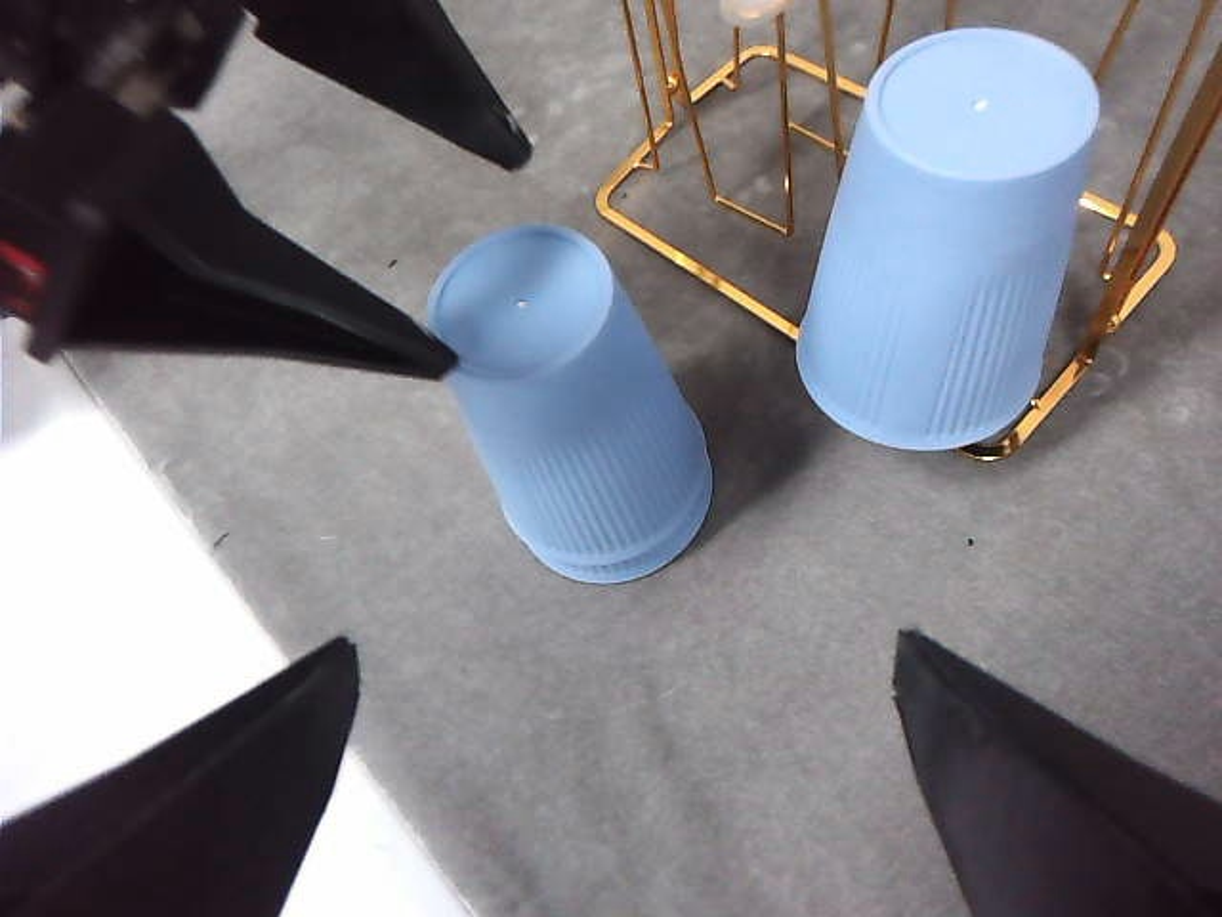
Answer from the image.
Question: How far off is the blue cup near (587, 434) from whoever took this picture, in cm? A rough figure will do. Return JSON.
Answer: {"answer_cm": 26}

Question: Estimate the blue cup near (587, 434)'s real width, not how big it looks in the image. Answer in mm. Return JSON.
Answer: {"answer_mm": 65}

